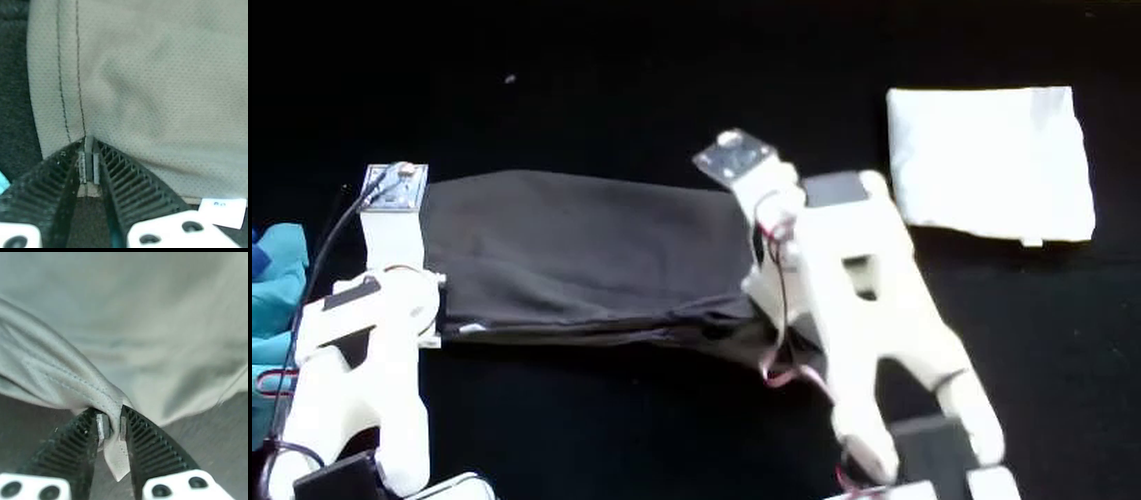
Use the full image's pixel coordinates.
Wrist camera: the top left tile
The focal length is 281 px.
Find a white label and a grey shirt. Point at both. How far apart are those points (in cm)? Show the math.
White label: pixel (221, 211), depth ≈ 15.4 cm
Grey shirt: pixel (182, 61), depth ≈ 14.3 cm
Gap across the image ≈ 8.4 cm
Depth gap = 15.4 - 14.3 = 1.1 cm
Straight-line distance = √(gap across the image² + depth gap²) = √(8.4² + 1.1²) = 8.5 cm
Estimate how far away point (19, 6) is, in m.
0.132
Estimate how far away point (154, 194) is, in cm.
10.4
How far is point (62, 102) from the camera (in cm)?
14.3
